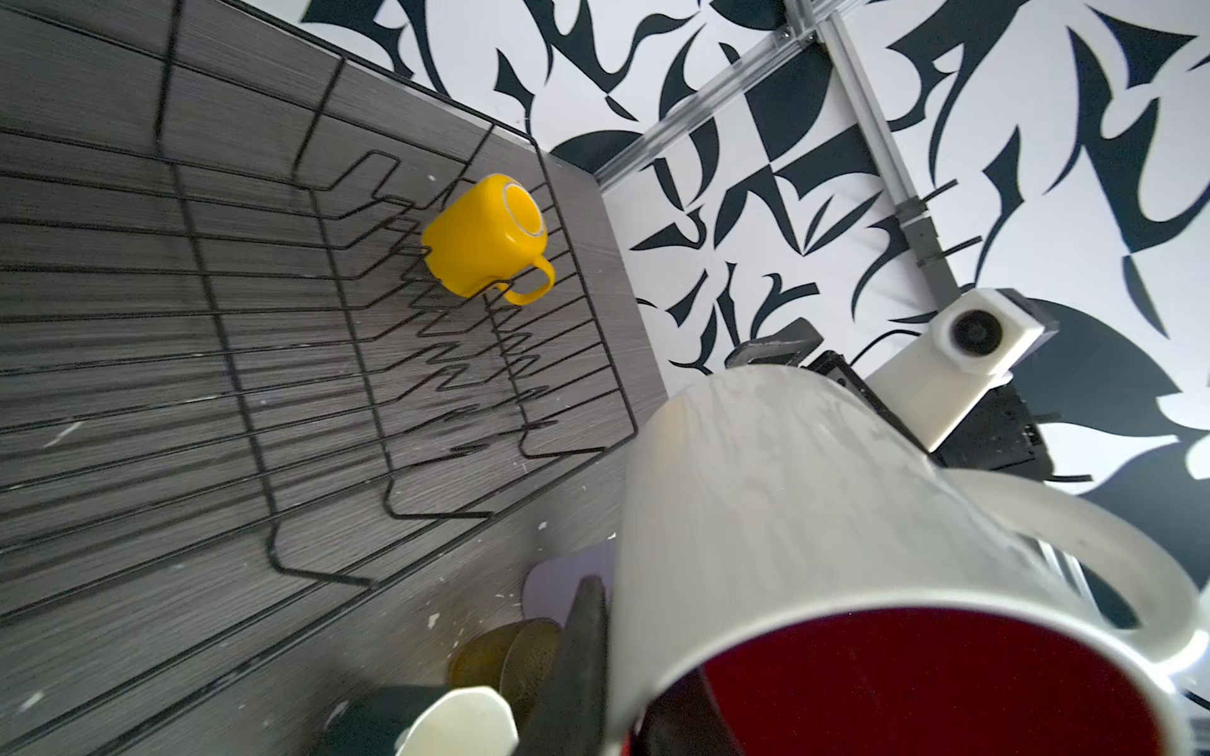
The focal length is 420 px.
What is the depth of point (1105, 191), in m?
0.523
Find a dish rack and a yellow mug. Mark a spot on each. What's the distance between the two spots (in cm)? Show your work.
Dish rack: pixel (275, 421), depth ≈ 29.3 cm
Yellow mug: pixel (485, 237), depth ≈ 37.9 cm
Gap across the image ≈ 18.7 cm
Depth gap = 37.9 - 29.3 = 8.6 cm
Straight-line distance = √(gap across the image² + depth gap²) = √(18.7² + 8.6²) = 20.6 cm
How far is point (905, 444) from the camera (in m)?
0.086
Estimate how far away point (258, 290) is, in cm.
31.0
